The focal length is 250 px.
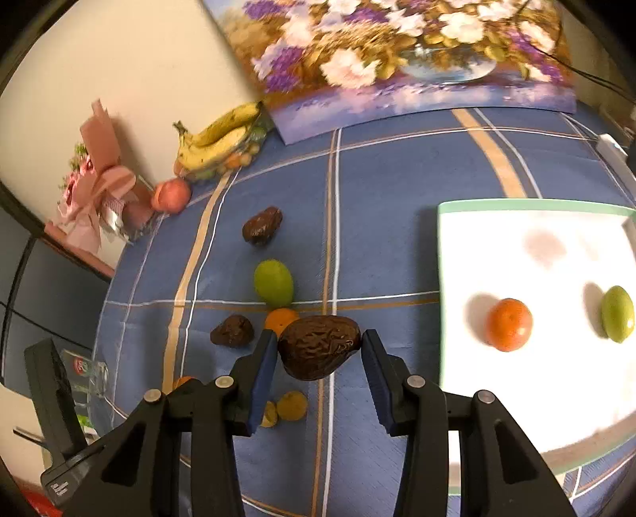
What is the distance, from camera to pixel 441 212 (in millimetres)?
185

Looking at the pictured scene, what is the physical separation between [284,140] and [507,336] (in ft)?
1.347

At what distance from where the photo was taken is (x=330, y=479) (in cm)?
14.5

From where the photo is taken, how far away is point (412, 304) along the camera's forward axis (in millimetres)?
188

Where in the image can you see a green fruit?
(617, 313)

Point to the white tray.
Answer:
(537,402)

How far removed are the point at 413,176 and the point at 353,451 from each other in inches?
10.72

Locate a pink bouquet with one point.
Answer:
[99, 183]

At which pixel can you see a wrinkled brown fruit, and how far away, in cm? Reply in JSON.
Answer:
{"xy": [319, 346], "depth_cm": 11.2}

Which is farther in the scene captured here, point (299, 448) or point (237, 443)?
point (237, 443)

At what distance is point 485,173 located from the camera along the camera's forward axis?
20.1 cm

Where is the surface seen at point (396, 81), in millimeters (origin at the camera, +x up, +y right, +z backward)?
(282, 116, -262)

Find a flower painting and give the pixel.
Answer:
(417,52)

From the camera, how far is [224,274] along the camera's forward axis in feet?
0.961

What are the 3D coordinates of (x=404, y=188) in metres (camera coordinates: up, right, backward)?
(0.091, 0.093, -0.239)

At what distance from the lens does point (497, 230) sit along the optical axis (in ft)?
0.579

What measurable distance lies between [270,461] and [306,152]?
395mm

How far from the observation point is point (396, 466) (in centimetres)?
13.3

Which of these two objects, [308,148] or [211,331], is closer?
[211,331]

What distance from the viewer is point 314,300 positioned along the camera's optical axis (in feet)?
0.745

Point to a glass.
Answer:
(90, 378)

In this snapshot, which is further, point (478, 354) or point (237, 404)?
point (478, 354)

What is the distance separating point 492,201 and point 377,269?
124mm
